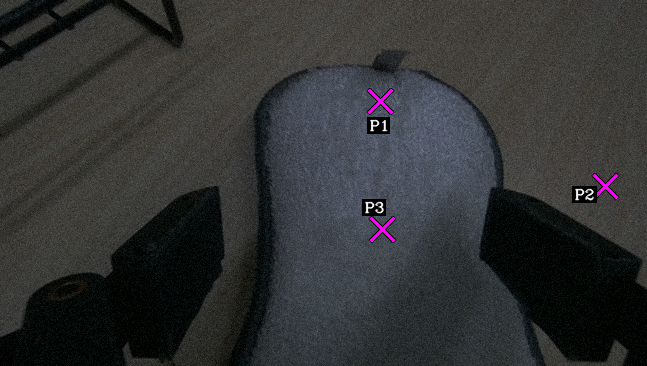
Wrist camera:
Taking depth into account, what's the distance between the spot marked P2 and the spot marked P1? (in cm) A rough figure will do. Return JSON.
{"estimate_cm": 11}
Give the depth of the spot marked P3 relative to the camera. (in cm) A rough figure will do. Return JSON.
{"estimate_cm": 10}
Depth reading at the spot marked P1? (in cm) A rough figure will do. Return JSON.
{"estimate_cm": 13}
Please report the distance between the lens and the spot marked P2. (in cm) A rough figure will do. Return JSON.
{"estimate_cm": 14}
